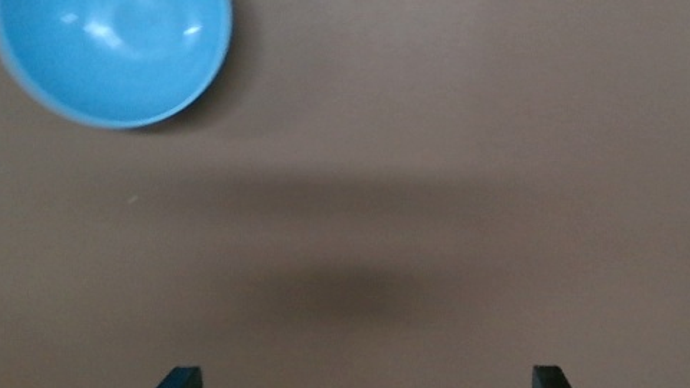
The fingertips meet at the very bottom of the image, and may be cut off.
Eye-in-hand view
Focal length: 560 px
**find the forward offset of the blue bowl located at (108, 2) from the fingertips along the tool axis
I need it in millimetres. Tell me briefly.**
Estimated 205 millimeters.

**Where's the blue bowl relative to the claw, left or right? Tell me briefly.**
Easy: left.

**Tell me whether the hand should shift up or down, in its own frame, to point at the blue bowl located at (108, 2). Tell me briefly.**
Shift up.

